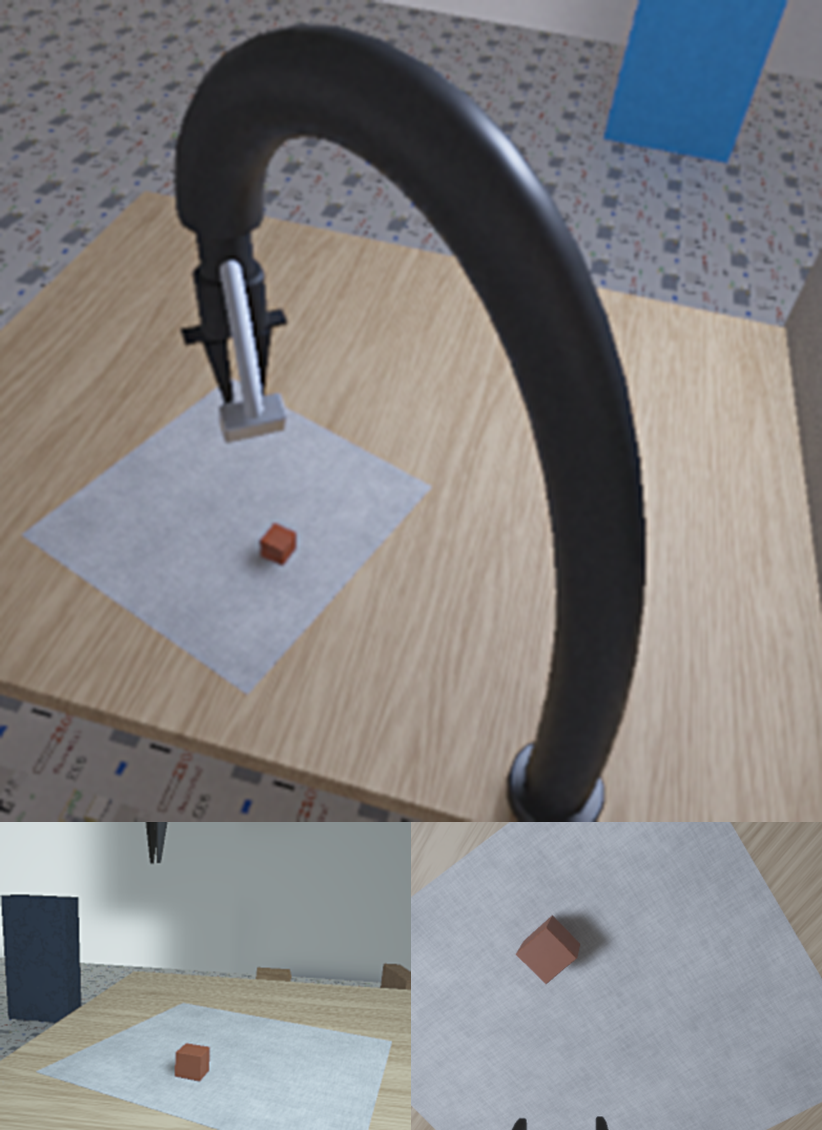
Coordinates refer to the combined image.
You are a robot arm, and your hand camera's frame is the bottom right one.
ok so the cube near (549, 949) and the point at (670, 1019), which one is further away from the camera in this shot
The point at (670, 1019).
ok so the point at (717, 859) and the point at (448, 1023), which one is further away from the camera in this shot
The point at (448, 1023).
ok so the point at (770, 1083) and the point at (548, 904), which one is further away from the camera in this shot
The point at (770, 1083).
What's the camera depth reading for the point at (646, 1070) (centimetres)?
Approximately 38.1 centimetres.
